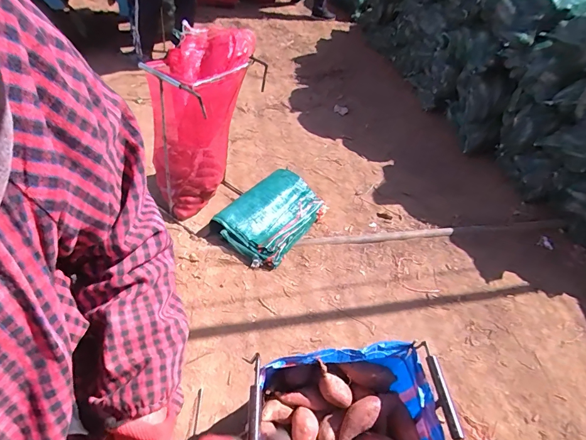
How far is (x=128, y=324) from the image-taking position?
335 millimetres

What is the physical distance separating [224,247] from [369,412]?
41.95 inches

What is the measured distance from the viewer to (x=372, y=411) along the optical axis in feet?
2.25

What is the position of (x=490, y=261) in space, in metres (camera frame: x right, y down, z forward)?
(1.016, 0.213, 1.939)

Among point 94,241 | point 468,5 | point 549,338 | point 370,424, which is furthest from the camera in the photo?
point 468,5

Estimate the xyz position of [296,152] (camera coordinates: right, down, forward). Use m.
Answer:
(0.014, -0.430, 2.293)

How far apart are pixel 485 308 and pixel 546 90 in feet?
4.76

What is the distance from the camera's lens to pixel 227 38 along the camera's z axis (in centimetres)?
141.2

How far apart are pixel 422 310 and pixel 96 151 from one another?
5.445 ft

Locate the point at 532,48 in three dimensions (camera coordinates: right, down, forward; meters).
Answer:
(1.391, -0.999, 2.197)

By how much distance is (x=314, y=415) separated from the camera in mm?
725

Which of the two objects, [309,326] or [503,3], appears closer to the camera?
[309,326]

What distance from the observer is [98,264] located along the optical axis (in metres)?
0.34

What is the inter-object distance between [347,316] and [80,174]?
57.07 inches

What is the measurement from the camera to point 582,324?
1824 mm

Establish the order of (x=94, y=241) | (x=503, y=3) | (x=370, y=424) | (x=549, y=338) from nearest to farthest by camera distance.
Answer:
(x=94, y=241), (x=370, y=424), (x=549, y=338), (x=503, y=3)

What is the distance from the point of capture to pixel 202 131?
1.46 m

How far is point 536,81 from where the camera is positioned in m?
2.28

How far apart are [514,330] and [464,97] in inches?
63.31

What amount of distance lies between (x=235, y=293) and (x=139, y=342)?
121.3cm

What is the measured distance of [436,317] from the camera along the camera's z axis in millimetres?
1665

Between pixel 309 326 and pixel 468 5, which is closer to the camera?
pixel 309 326

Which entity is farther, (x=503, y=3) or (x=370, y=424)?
(x=503, y=3)
